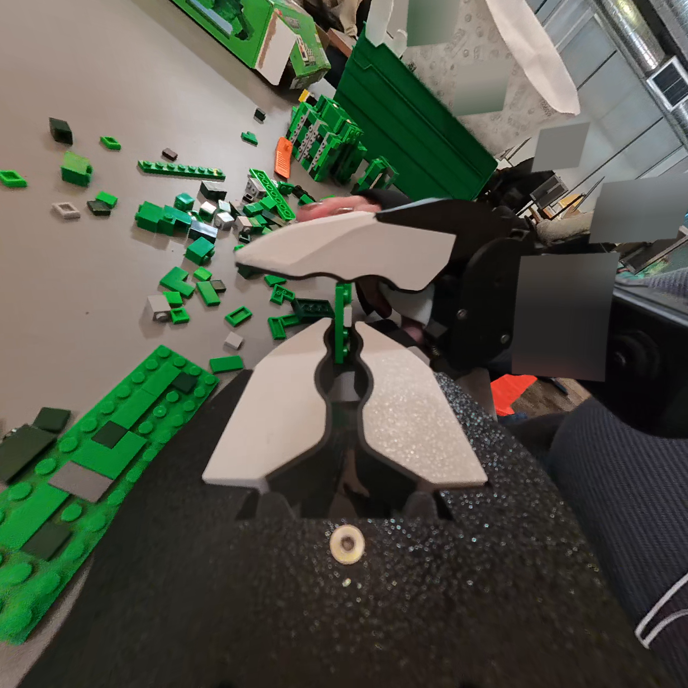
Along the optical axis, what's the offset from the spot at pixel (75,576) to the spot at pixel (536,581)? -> -4.5 cm
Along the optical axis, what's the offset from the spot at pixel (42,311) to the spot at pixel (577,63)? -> 443.6 cm
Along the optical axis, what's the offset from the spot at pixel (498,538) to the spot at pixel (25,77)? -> 12.8 cm
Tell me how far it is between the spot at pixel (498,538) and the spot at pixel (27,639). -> 12.8 cm
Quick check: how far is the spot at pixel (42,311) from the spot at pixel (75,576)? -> 10.2 cm
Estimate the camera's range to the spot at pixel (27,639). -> 8.0 cm
